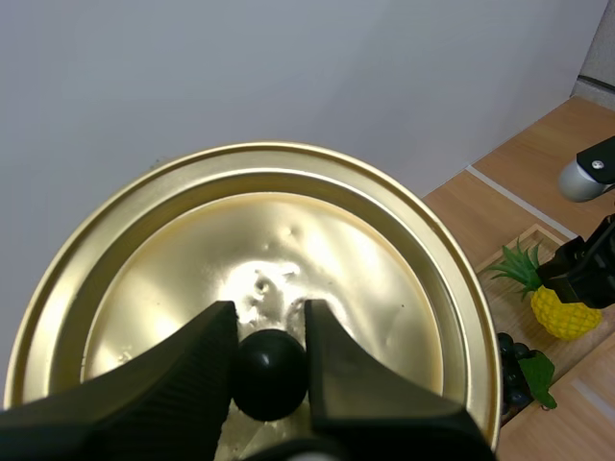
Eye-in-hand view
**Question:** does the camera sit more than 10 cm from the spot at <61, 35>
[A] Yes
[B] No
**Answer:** A

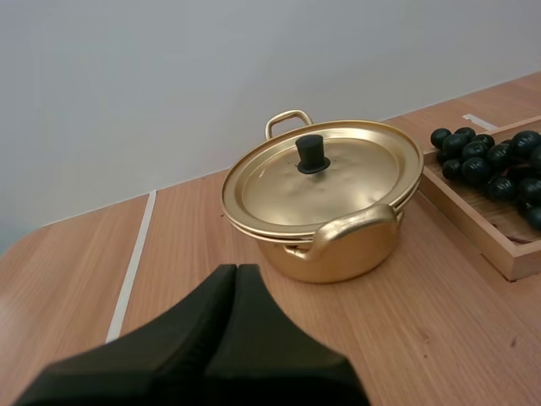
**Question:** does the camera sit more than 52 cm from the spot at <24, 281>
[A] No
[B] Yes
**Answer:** A

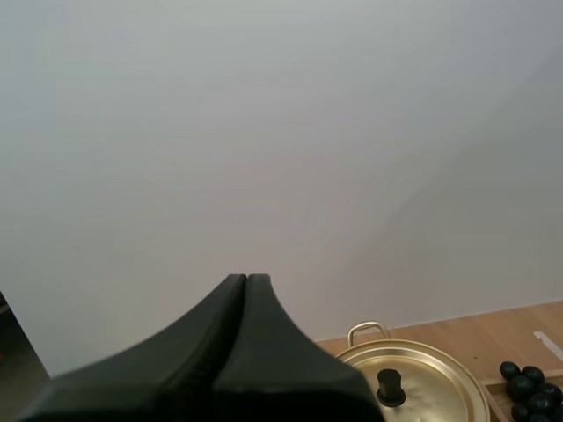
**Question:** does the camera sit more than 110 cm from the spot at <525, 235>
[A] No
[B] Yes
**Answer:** A

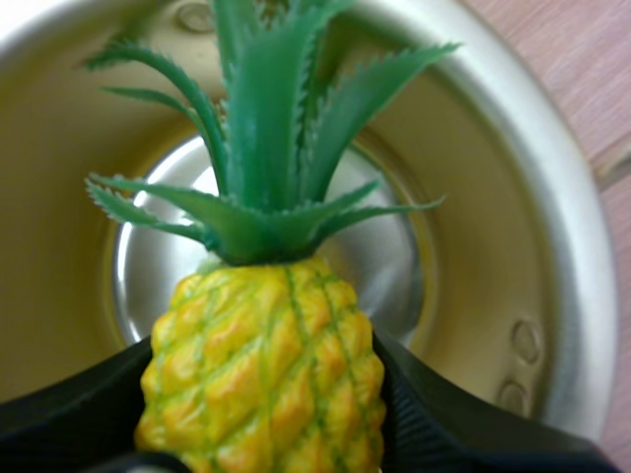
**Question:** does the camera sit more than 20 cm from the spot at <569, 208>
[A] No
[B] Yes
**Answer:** A

